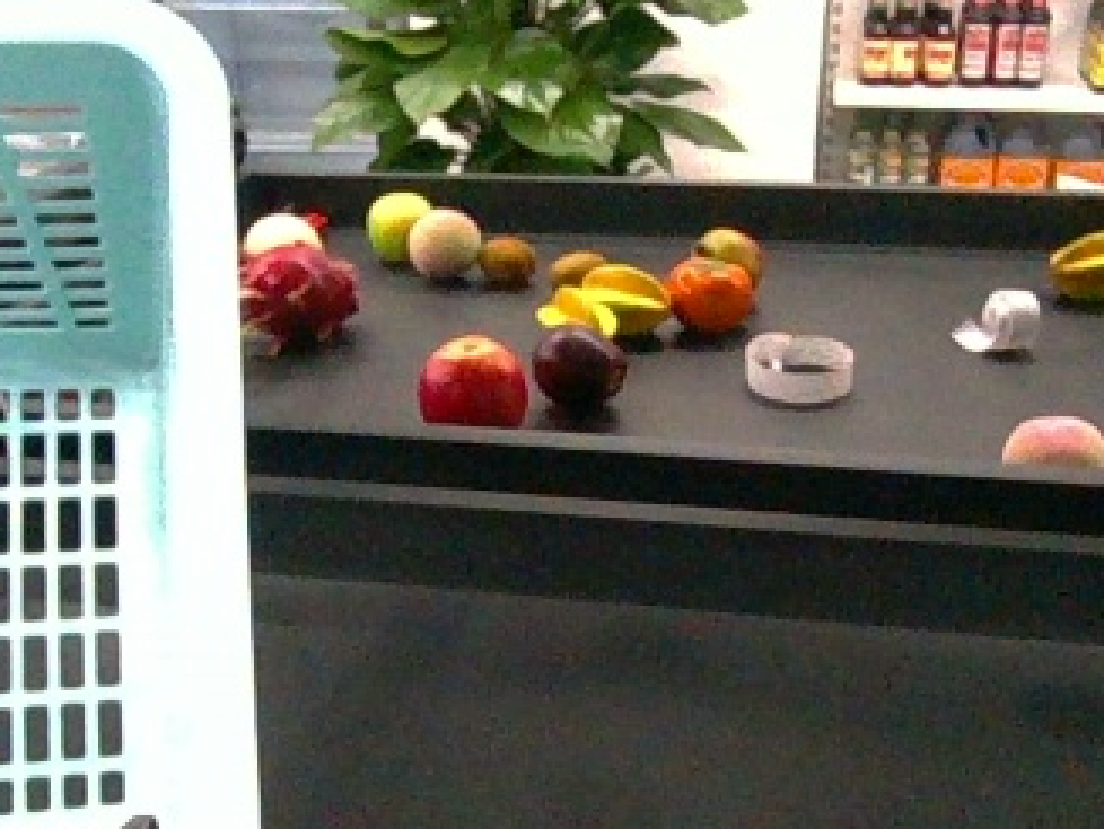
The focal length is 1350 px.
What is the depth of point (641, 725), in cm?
81.5
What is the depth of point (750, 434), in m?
1.133
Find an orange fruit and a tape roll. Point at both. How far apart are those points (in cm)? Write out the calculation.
Orange fruit: pixel (709, 292), depth ≈ 130.4 cm
Tape roll: pixel (794, 370), depth ≈ 120.5 cm
Difference in the image plane ≈ 11.0 cm
Depth difference = 130.4 - 120.5 = 9.9 cm
Straight-line distance = √(difference in the image plane² + depth difference²) = √(11.0² + 9.9²) = 14.8 cm
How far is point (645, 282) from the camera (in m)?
1.317
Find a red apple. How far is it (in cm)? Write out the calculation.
Position in the image: (475, 377)
Edges: (421, 380), (526, 380)
Size in the image = 526 - 421 = 105 px
Actual size ≈ 8.7 cm
Depth = focal length · actual size / size in the image = 1350 · 8.7 / 105 = 111.9 cm
